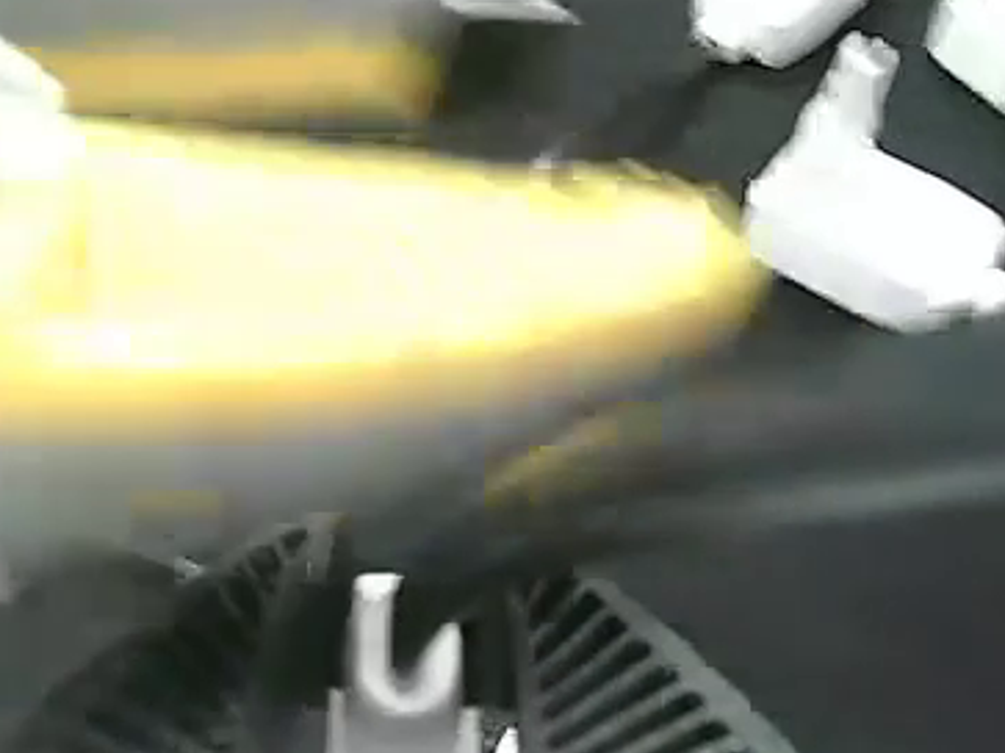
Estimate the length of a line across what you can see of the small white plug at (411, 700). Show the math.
Physical span ≈ 1.3 cm
Endpoints: (328, 700), (466, 700)
Span in the image = 466 − 328 = 138 px
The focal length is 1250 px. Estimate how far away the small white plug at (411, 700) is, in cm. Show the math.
Depth = focal length × physical span / span in the image = 1250 × 1.3 / 138 = 11.8 cm
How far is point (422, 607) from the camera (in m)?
0.107
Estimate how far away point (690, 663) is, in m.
0.102
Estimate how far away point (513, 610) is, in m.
0.109
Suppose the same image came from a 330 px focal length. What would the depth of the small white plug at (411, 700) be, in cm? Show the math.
Depth = focal length × physical span / span in the image = 330 × 1.3 / 138 = 3.1 cm
